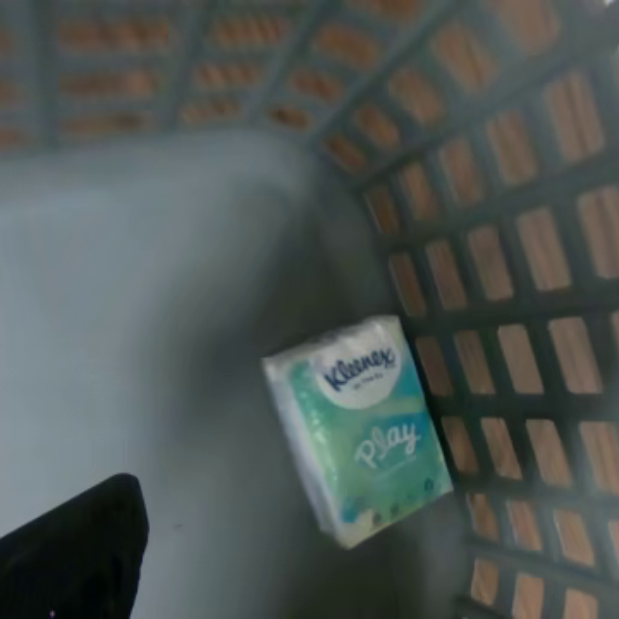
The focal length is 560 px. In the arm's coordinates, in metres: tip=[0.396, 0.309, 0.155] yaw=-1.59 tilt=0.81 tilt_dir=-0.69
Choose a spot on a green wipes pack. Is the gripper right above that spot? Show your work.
Green wipes pack: pixel (344, 379)
Spot straight below the gripper: (196, 446)
Gap right in the image ≈ 0.044 m
Gap up in the image ≈ 0.025 m
Image right, in the arm's axes = (cos(yaw), sin(yaw)) = (cos(-1.59), sin(-1.59)) = (-0.019, -1.000)
Image up, in the arm's axes = (-sin(yaw), cos(yaw)) = (1.000, -0.019)
Move = gap right * image right + gap up * image up = 0.044 * (-0.019, -1.000) + 0.025 * (1.000, -0.019) = (0.024, -0.044) m
Target = tip + move = (0.396, 0.309) + (0.024, -0.044) = (0.420, 0.265) m
Length of the move = sqrt(0.024^2 + (-0.044)^2) = 0.050 m
Lined up (within 0.02 m)? 0.050 >= 0.02, so no
